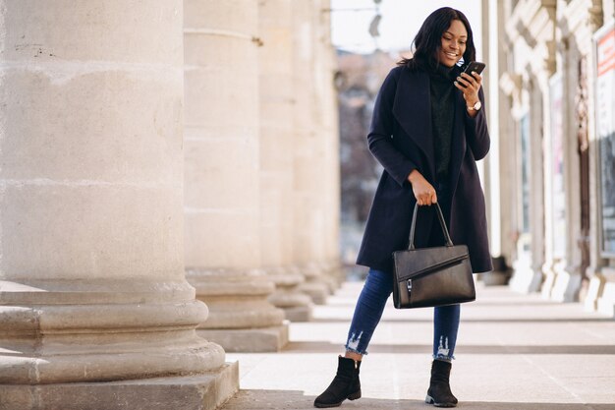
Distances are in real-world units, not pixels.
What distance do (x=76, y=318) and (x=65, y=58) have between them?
1.36 metres

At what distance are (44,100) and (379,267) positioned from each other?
2.00 m

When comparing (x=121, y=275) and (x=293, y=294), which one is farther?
(x=293, y=294)

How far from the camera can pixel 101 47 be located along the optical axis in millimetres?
6816

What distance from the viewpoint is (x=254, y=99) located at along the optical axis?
11945 millimetres

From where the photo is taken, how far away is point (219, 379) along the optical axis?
711 centimetres

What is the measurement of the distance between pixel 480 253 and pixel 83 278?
2185mm

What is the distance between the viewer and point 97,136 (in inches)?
267

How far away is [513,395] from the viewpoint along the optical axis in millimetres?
7742

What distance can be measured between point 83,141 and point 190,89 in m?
4.91

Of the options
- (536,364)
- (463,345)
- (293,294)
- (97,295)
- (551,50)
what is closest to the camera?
(97,295)

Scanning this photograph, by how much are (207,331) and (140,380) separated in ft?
15.8

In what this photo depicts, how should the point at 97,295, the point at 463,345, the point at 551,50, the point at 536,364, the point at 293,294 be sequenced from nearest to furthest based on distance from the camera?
1. the point at 97,295
2. the point at 536,364
3. the point at 463,345
4. the point at 293,294
5. the point at 551,50

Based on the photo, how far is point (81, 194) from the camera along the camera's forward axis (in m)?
6.76

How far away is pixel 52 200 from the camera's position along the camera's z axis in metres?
6.75

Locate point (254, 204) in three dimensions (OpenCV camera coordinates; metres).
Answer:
(-0.49, -0.01, 11.95)

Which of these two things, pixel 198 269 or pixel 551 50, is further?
pixel 551 50

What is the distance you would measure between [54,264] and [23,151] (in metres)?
0.62

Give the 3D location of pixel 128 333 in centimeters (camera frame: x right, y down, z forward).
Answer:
(-95, 68, 683)

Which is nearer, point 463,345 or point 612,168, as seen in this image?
point 463,345

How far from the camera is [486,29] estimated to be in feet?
118

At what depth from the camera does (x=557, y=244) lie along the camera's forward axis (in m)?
23.9

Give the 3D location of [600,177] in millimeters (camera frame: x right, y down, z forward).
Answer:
(4399, -413, 19312)
